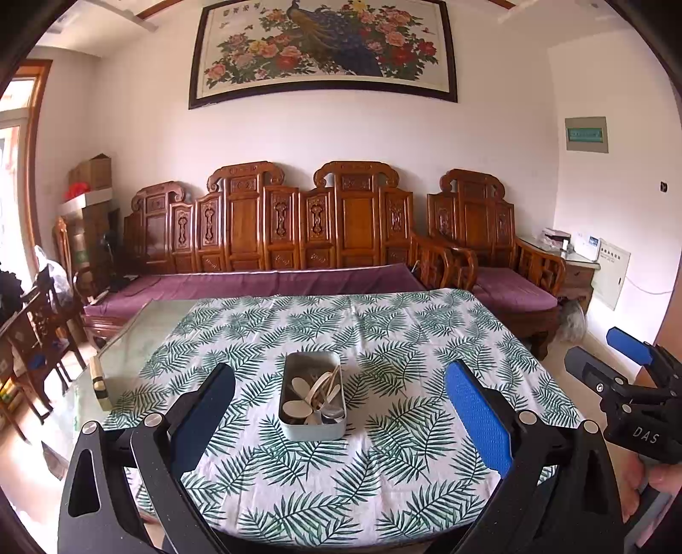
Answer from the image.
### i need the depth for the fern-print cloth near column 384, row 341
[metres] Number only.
0.71

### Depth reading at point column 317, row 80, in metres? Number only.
1.24

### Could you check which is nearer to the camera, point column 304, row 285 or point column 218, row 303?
point column 218, row 303

